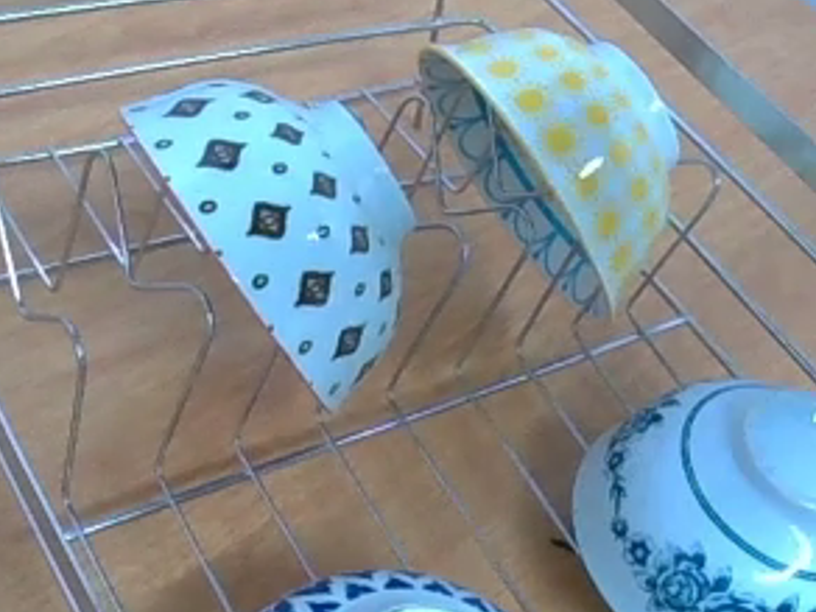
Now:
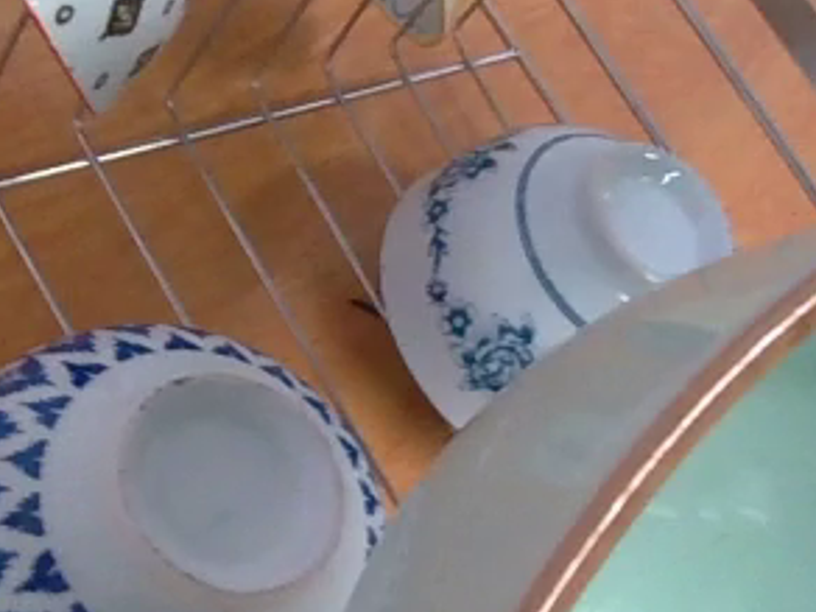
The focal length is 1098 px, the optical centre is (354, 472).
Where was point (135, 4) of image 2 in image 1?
[357, 331]
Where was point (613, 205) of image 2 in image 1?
[768, 445]
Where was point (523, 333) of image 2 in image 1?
[697, 559]
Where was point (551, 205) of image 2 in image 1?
[712, 449]
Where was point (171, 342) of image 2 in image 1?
[390, 582]
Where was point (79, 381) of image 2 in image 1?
out of view
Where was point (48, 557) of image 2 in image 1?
out of view
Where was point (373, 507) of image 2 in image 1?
out of view
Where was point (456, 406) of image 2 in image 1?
out of view
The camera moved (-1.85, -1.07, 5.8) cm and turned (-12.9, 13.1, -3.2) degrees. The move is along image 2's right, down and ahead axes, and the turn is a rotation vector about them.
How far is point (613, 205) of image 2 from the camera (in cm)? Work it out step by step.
Same point in image 1: (768, 445)
Lens distortion: small
Without the rotation = (768, 445) rotated by (12.9, -13.1, 3.2) degrees = (514, 216)
Disparity in x = 514 - 613 = -99 px
Pixels from centre = 514 - 354 = 160 px
Depth = (focal length · move right - pixels from centre · move ahead) / disparity = (1098 · (-1.85) - 160 · 5.8) / (-99) = (-2031.3 - 928) / (-99) = -2959.3 / (-99) = 29.9 cm
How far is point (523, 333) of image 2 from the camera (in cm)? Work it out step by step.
Same point in image 1: (697, 559)
Lens distortion: small
Without the rotation = (697, 559) rotated by (12.9, -13.1, 3.2) degrees = (438, 323)
Disparity in x = 438 - 523 = -85 px
Pixels from centre = 438 - 354 = 84 px
Depth = (focal length · move right - pixels from centre · move ahead) / disparity = (1098 · (-1.85) - 84 · 5.8) / (-85) = (-2031.3 - 487.2) / (-85) = -2518.5 / (-85) = 29.6 cm
